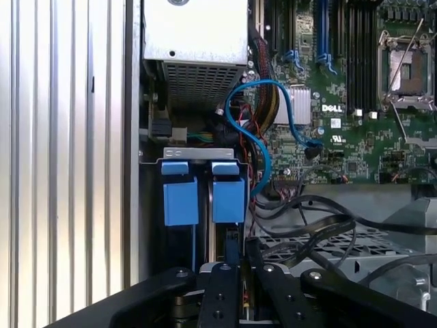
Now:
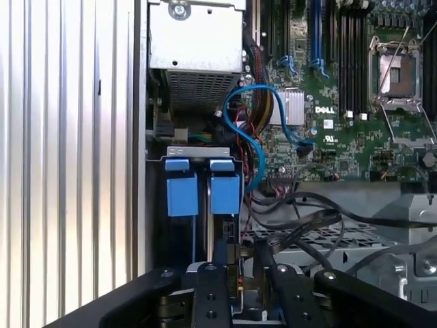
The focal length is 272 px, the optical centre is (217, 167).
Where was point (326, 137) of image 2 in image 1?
[334, 137]
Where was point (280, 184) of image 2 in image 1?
[285, 186]
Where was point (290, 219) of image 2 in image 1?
[295, 224]
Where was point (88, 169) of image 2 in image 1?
[81, 171]
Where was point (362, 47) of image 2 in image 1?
[371, 42]
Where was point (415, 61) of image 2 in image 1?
[427, 56]
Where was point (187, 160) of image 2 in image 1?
[186, 163]
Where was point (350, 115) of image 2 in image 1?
[359, 114]
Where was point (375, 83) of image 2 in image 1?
[385, 79]
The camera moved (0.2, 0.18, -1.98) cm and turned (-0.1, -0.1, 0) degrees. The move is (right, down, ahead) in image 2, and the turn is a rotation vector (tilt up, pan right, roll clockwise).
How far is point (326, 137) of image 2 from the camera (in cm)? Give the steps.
In image 1: (334, 137)
Lens distortion: small
Corrected for the turn = (334, 137) rotated by (0.1, 0.1, 0) degrees = (335, 136)
Shift in x = 335 - 326 = 9 px, too small to triangulate
Estimated depth ≈ 34.7 cm
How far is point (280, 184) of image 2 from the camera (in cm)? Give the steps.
In image 1: (285, 186)
Lens distortion: small
Corrected for the turn = (285, 186) rotated by (0.1, 0.1, 0) degrees = (285, 186)
Shift in x = 285 - 280 = 5 px, too small to triangulate
Estimated depth ≈ 33.6 cm
